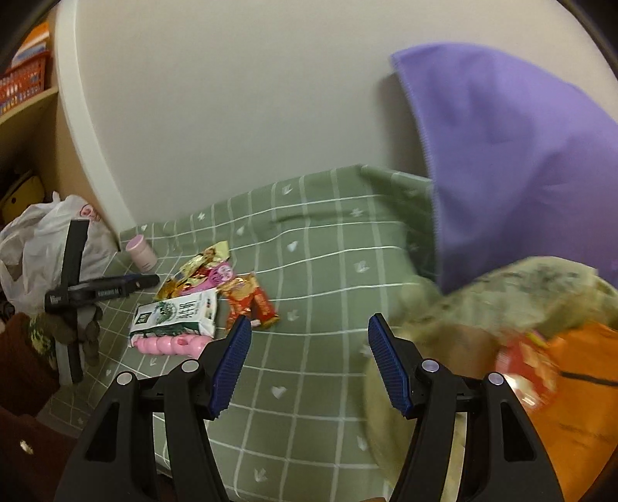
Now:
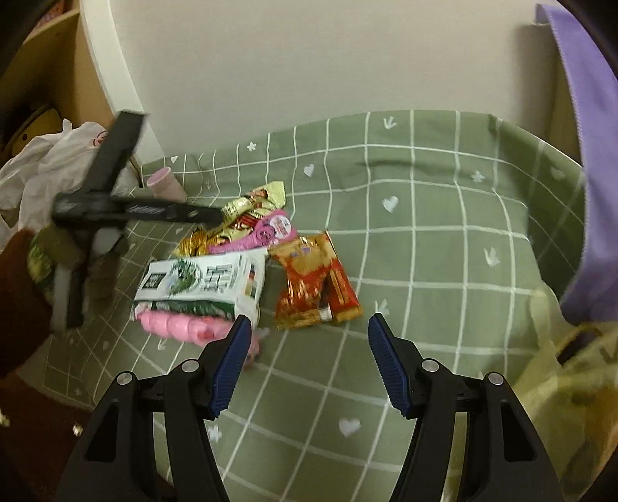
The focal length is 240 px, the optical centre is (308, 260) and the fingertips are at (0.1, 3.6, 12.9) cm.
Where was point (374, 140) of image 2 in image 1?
[279, 203]
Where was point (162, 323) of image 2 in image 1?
[153, 343]
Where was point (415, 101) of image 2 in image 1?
[307, 167]
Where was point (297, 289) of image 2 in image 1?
[237, 310]
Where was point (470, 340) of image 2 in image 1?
[353, 325]
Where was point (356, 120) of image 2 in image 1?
[266, 190]
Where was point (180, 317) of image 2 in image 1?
[165, 337]
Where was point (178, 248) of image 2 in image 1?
[156, 296]
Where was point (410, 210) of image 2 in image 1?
[305, 248]
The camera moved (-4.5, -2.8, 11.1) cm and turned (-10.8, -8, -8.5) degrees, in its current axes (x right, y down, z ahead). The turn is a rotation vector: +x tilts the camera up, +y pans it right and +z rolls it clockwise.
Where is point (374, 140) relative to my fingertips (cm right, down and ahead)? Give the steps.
Same point in image 1: (279, 203)
Lens distortion: too large to triangulate
Depth ~ 20.8 cm
Right of the camera ~ 6.5 cm
Down from the camera ~ -11.8 cm
Offset = (right, down, depth) - fingertips = (6.5, -11.8, 20.8) - (0.1, 3.6, 12.9) = (6.4, -15.4, 7.9) cm
Would closing now pinch that exact spot? no
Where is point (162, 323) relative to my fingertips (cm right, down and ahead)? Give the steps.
Same point in image 1: (153, 343)
Lens distortion: too large to triangulate
Depth ~ 18.4 cm
Right of the camera ~ -13.4 cm
Down from the camera ~ 5.7 cm
Offset = (right, down, depth) - fingertips = (-13.4, 5.7, 18.4) - (0.1, 3.6, 12.9) = (-13.5, 2.1, 5.5) cm
Would closing now pinch that exact spot? no
